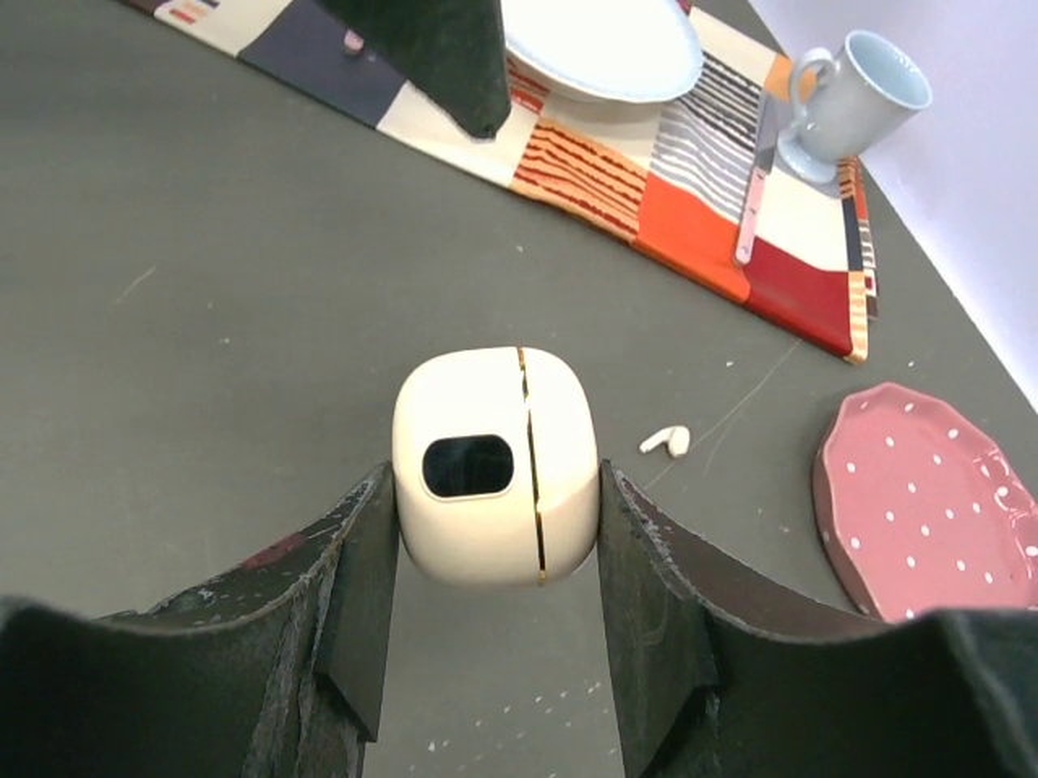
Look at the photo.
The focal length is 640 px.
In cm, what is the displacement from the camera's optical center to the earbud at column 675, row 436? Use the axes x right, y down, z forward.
(9.1, 2.5, 37.1)
